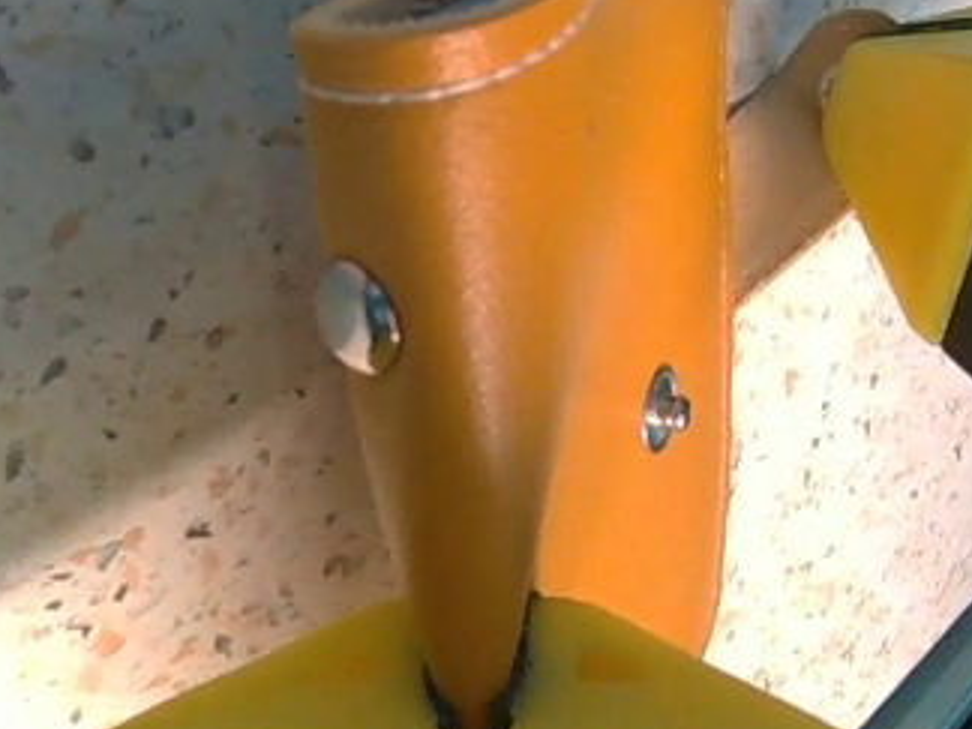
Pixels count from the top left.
Point the gripper at the card holder located at column 553, row 280: going by the camera picture, up or down? Reply in plain English.
Answer:
Up, in the image.
Work out how far left or right the card holder located at column 553, row 280 is from the claw. Report lengths in mm. No need to be exact. Reply in plain English.
Answer:
My estimate is 5 millimeters right.
